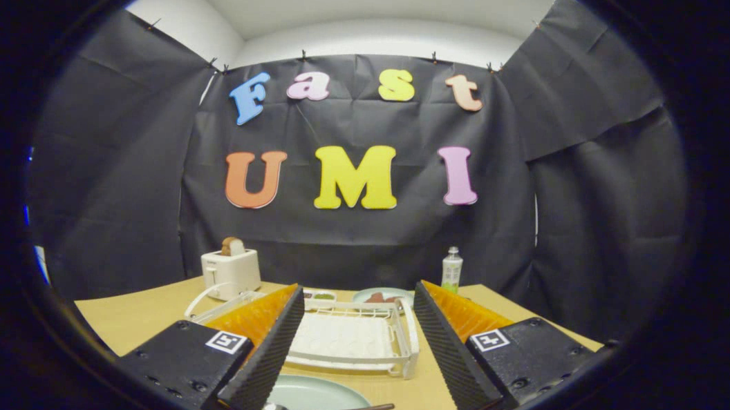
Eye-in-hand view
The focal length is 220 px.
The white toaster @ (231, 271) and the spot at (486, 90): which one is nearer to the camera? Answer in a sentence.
Weighing the white toaster @ (231, 271) against the spot at (486, 90) for camera distance, the nearer is the white toaster @ (231, 271).

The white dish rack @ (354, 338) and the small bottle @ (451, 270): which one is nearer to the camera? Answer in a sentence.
Weighing the white dish rack @ (354, 338) against the small bottle @ (451, 270) for camera distance, the nearer is the white dish rack.

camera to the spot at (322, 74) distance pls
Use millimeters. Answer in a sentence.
Looking through the camera, the spot at (322, 74) is about 995 mm away.

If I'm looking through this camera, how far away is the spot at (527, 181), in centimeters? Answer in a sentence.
The range from the camera to the spot at (527, 181) is 91.5 cm.

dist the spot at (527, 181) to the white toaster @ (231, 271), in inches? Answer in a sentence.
As the crow flies, the spot at (527, 181) to the white toaster @ (231, 271) is 52.2 in.

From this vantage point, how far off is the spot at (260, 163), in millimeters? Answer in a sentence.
The z-distance from the camera to the spot at (260, 163) is 926 mm.

